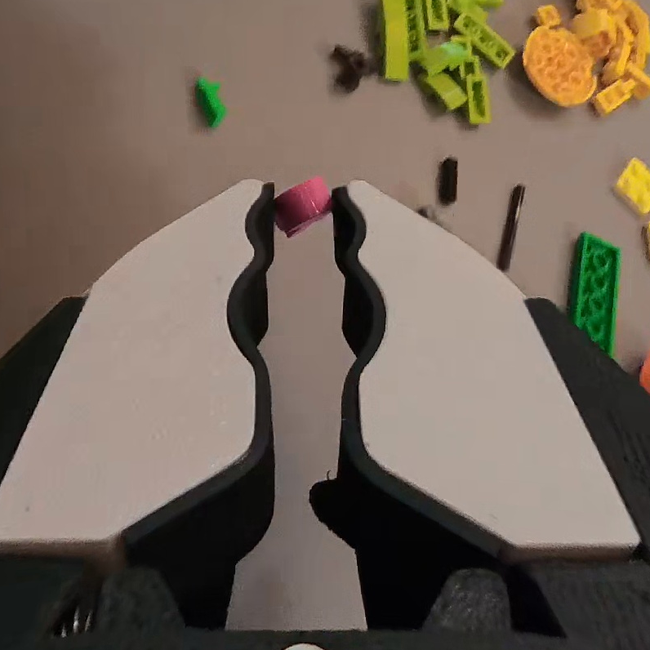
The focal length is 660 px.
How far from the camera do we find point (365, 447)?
0.076 meters

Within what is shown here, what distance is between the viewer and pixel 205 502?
0.232 feet

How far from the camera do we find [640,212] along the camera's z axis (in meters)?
0.242

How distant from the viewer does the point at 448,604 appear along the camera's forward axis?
63mm

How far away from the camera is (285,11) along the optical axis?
0.202m

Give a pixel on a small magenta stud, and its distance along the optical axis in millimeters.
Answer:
(300, 204), 134 millimeters

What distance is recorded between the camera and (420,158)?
0.213 m

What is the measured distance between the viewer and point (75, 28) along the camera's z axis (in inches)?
6.91

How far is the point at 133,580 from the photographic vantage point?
0.064m
